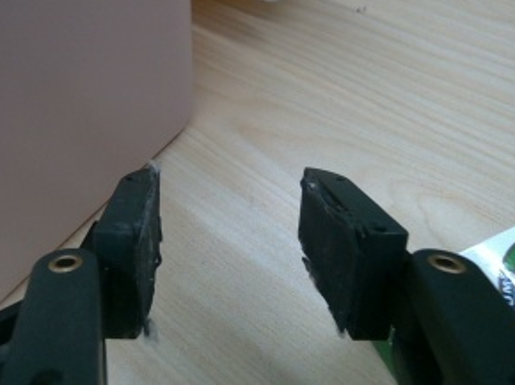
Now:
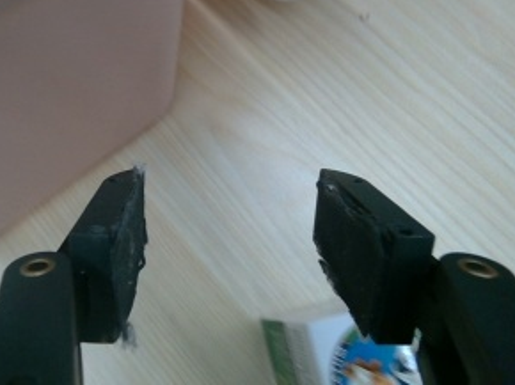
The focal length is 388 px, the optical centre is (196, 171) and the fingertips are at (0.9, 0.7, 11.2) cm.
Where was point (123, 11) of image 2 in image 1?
out of view
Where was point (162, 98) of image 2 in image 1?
[183, 109]
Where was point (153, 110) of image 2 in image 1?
[175, 123]
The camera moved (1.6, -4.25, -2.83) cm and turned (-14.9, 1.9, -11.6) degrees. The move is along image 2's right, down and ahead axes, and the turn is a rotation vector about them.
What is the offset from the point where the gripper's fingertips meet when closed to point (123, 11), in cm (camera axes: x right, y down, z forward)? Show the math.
Match in image 1: out of view, so can't triangulate
Depth by eye: about 12.0 cm
Right of the camera = (x - centre x) * depth / focal length = (123 - 196) * 12.0 / 388 = -2.3 cm
Down from the camera = (y - centre y) * depth / focal length = (11 - 171) * 12.0 / 388 = -4.9 cm
Offset = (right, down, depth) - fingertips = (-2.3, -4.9, 12.0) - (0.9, 0.7, 11.2) = (-3.2, -5.6, 0.8) cm
Between the fingers? no
